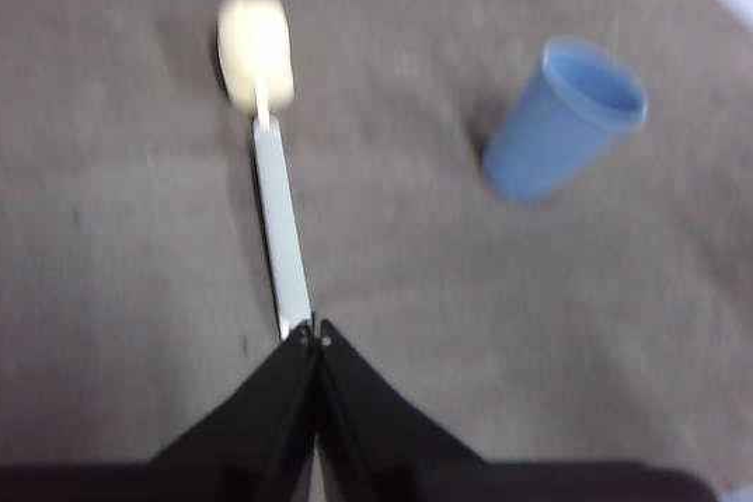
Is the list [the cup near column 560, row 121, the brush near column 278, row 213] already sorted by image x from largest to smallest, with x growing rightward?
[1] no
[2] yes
2
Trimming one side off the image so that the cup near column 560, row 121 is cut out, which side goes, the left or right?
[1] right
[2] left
1
